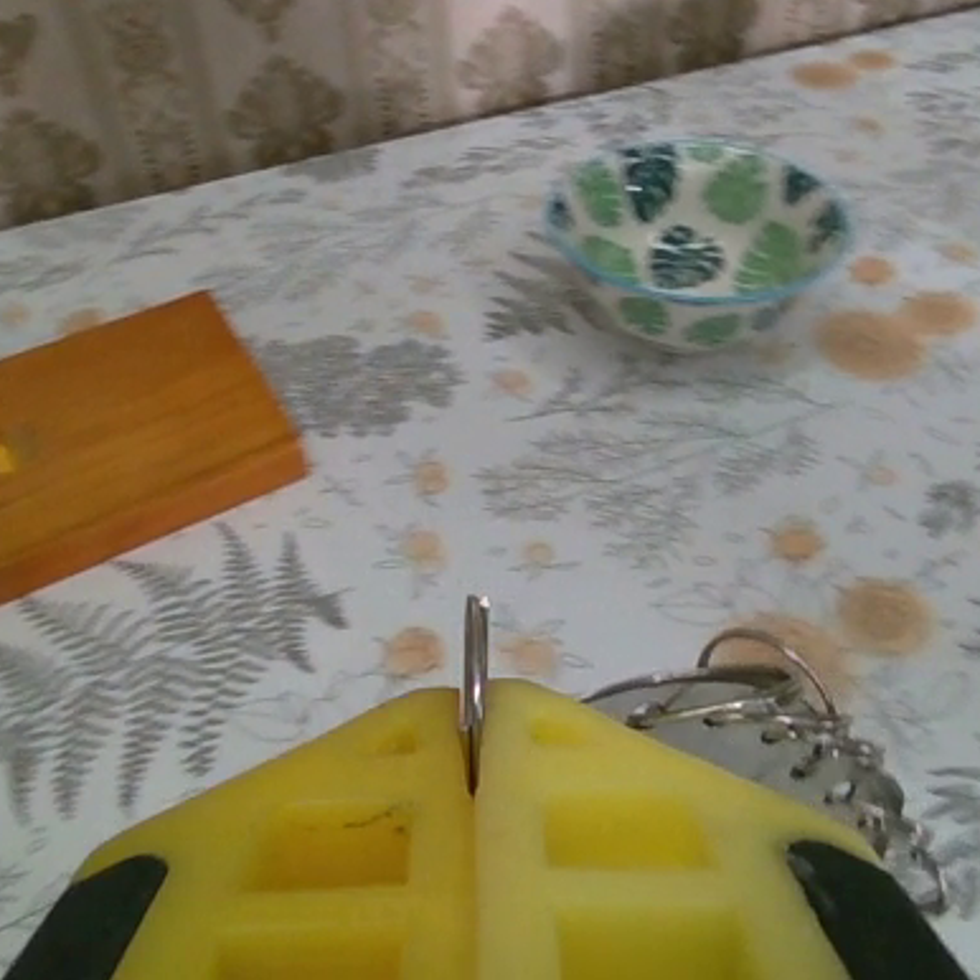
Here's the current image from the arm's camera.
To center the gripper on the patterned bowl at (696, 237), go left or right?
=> For the patterned bowl, it's right.
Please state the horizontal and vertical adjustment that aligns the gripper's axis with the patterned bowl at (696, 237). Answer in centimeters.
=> Move the gripper 11 cm to the right and 7 cm down.
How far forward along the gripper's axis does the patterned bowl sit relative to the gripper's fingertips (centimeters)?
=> 37 cm more.
